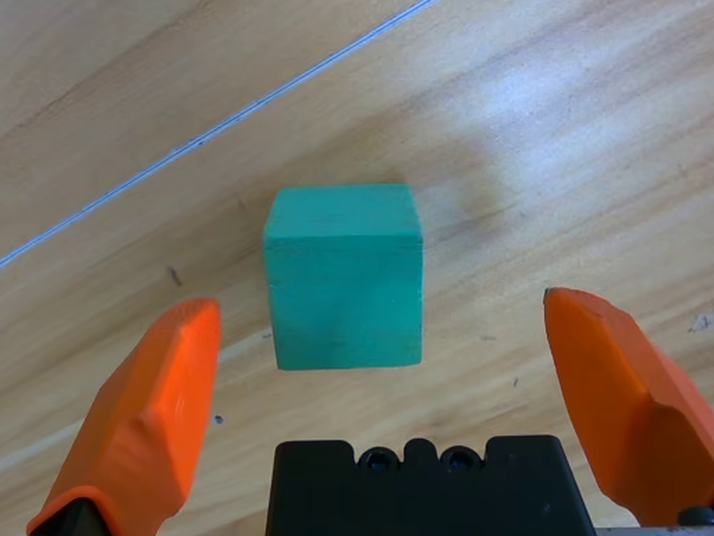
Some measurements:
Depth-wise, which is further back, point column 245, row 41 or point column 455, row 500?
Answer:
Point column 245, row 41.
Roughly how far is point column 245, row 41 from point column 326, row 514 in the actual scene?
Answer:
Approximately 12.9 cm.
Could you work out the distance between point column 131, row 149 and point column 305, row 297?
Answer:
Approximately 7.4 cm.
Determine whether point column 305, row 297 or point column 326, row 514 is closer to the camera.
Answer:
Point column 326, row 514.
